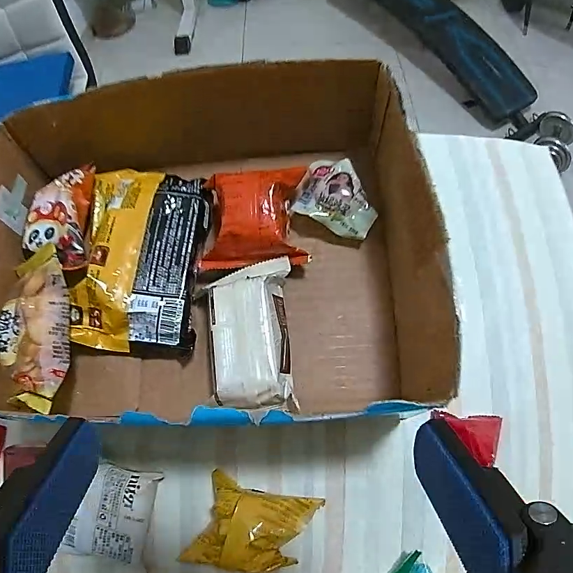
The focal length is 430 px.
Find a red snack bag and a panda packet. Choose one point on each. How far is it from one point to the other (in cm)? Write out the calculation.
Red snack bag: pixel (251, 200), depth ≈ 29.9 cm
Panda packet: pixel (62, 203), depth ≈ 32.5 cm
Offset across the image ≈ 15.8 cm
Depth offset = 32.5 - 29.9 = 2.6 cm
Total distance = √(offset across the image² + depth offset²) = √(15.8² + 2.6²) = 16.0 cm
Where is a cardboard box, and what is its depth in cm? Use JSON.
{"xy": [371, 310], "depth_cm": 30.8}
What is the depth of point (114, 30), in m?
1.566
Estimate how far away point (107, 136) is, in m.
0.322
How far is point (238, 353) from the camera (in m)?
0.275
